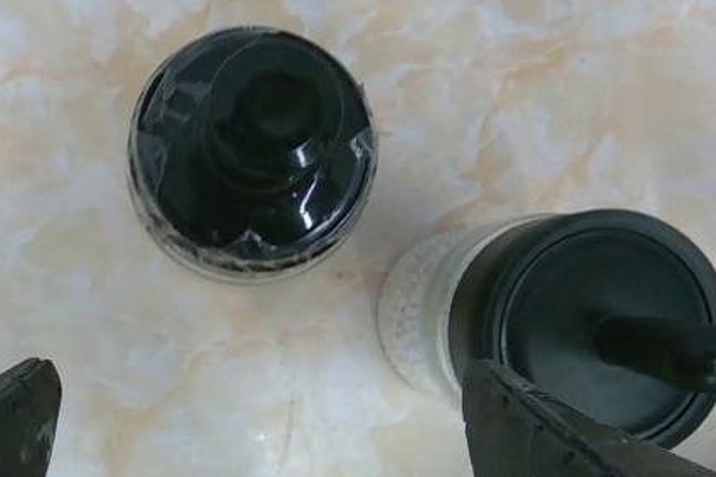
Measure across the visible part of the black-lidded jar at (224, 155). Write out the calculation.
Real size ≈ 5.6 cm
Endpoints: (130, 155), (373, 155)
Size in the image = 373 - 130 = 243 px
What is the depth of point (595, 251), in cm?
16.8
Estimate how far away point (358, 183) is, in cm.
16.7
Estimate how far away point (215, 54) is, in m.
0.16
